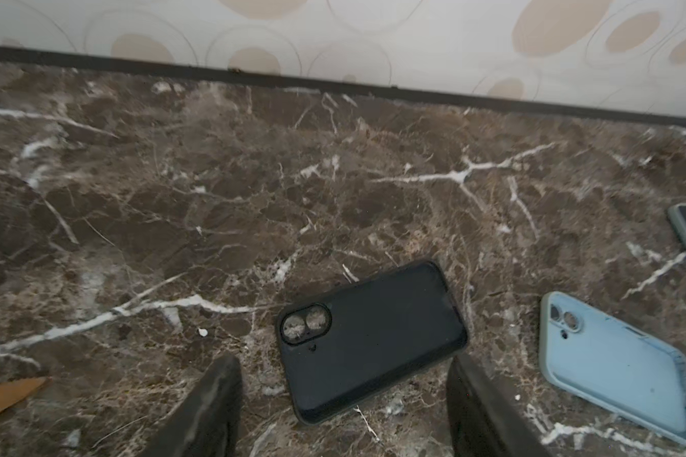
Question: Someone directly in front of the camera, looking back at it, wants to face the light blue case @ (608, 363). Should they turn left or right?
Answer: Left

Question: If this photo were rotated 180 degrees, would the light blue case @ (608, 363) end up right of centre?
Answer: No

